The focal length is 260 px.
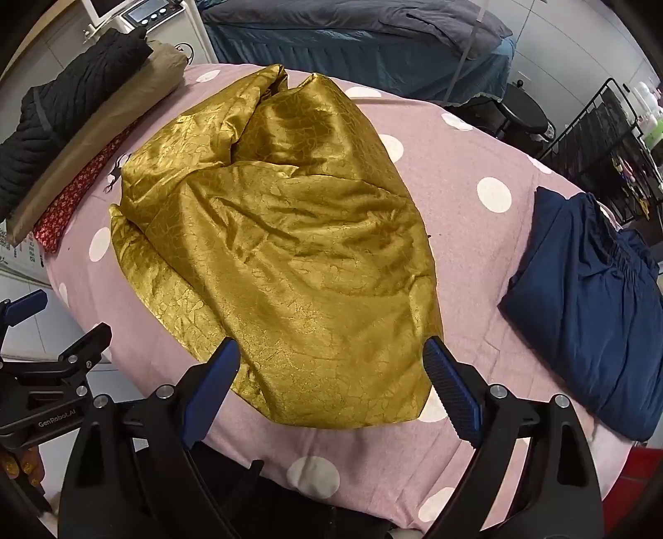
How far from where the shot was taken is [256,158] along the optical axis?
0.291m

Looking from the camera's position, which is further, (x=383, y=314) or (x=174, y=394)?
(x=383, y=314)

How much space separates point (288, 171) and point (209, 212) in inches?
4.05

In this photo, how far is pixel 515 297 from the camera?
0.298 meters

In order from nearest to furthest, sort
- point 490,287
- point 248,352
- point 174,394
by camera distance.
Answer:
point 174,394
point 248,352
point 490,287

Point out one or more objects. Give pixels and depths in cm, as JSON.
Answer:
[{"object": "shiny gold crinkle-patterned garment", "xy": [274, 249], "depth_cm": 30.0}]

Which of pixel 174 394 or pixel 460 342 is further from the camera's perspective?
pixel 460 342

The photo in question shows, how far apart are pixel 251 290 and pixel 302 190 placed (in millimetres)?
125

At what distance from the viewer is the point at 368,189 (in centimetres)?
30.2

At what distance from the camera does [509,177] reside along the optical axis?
0.379 meters

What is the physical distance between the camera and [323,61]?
87.0 cm

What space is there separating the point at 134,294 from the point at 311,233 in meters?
0.325

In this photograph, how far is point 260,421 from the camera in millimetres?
292

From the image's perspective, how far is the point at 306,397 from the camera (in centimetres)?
23.9

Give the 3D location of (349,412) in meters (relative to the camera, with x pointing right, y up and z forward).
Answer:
(0.019, -0.152, 0.246)

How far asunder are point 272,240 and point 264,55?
4.392 ft

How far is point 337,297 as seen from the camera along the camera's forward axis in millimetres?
299

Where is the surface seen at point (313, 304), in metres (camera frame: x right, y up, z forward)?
(-0.020, -0.037, 0.278)
